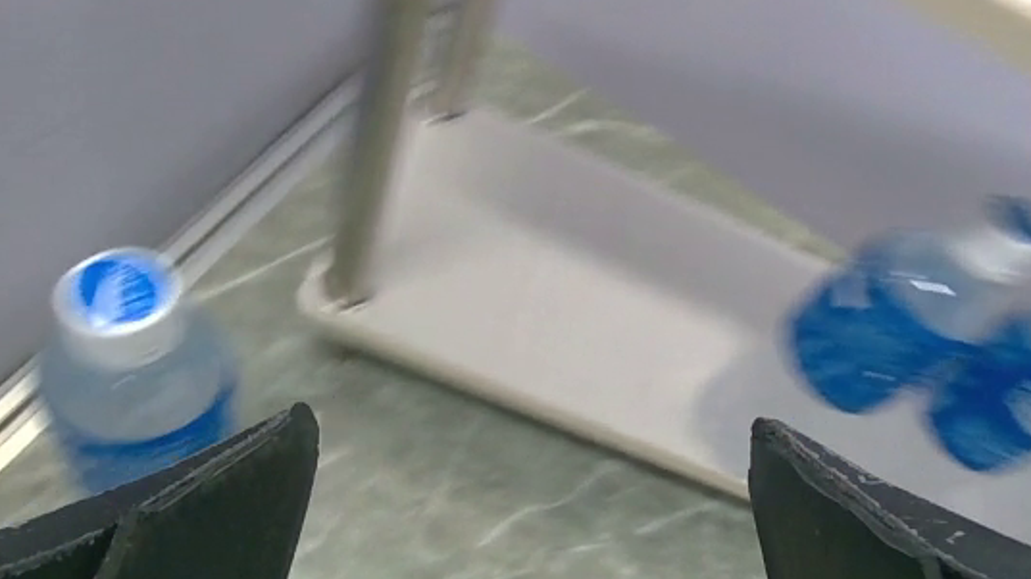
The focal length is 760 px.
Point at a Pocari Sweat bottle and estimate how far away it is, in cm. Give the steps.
Position in the image: (916, 299)
Edge pixels: (884, 237), (963, 353)
Size in pixels = sqrt((963 - 884)^2 + (353 - 237)^2) = 140 px
Real size ≈ 5.8 cm
Distance from the camera = focal length * real size / size in pixels = 760 * 5.8 / 140 = 31.5 cm
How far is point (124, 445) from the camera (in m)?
0.24
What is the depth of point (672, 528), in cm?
47.6
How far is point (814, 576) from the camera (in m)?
0.11
